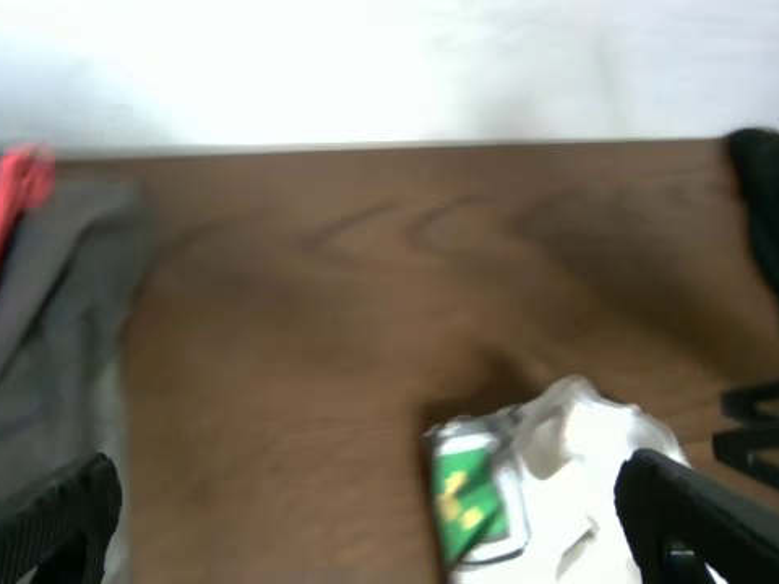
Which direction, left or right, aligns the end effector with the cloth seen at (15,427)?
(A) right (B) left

(B)

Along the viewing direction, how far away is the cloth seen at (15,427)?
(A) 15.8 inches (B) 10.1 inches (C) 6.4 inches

(B)

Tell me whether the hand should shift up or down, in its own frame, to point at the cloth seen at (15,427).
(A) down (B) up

(A)

